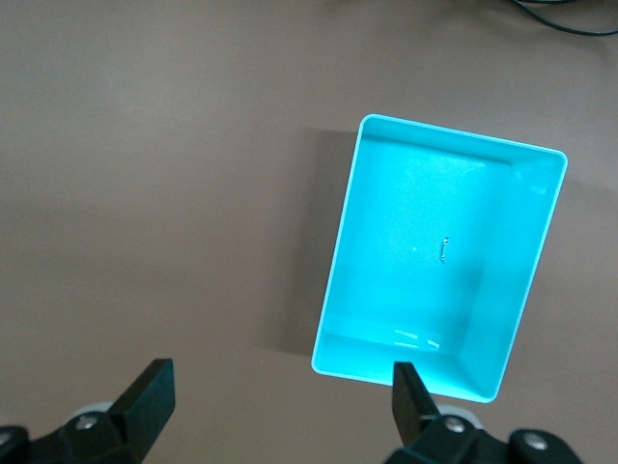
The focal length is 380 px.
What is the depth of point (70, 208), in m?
0.543
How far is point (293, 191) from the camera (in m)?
0.535
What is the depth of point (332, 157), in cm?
52.6
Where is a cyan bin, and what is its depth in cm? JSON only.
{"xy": [406, 214], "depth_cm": 53.8}
